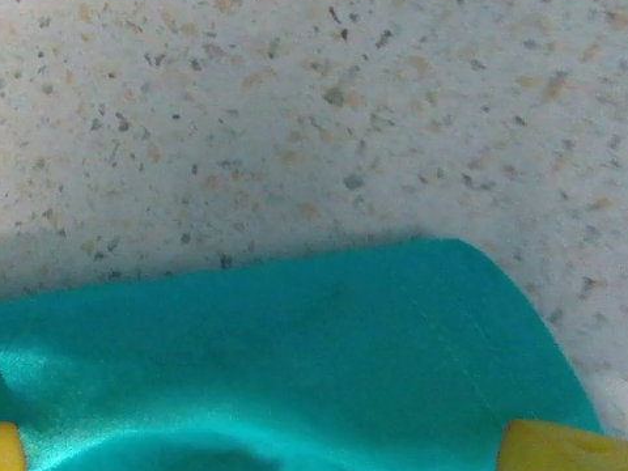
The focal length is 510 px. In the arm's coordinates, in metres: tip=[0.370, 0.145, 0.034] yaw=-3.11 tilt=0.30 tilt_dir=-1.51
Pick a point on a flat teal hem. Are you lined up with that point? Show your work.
Flat teal hem: pixel (276, 370)
Spot straight below the gripper: (259, 425)
Error right in the picture ≈ 0.003 m
Error up in the picture ≈ 0.011 m
Picture right, in the arm's axes = (cos(yaw), sin(yaw)) = (cos(-3.11), sin(-3.11)) = (-1.000, -0.032)
Picture up, in the arm's axes = (-sin(yaw), cos(yaw)) = (0.032, -1.000)
Move = error right × picture right + error up × picture up = 0.003 × (-1.000, -0.032) + 0.011 × (0.032, -1.000) = (-0.003, -0.011) m
Goal = tip + move = (0.370, 0.145) + (-0.003, -0.011) = (0.367, 0.134) m
Length of the move = √((-0.003)² + (-0.011)²) = 0.011 m
Lined up (within 0.02 m)? 0.011 < 0.02, so yes
